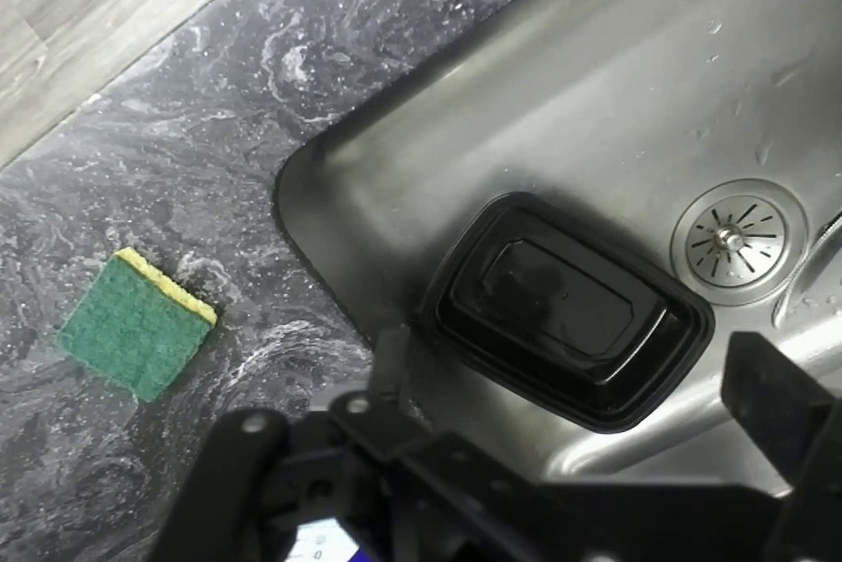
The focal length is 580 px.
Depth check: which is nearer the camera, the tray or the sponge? The sponge.
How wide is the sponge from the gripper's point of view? About 2.8 inches.
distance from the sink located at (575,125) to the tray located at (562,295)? About 5.7 inches.
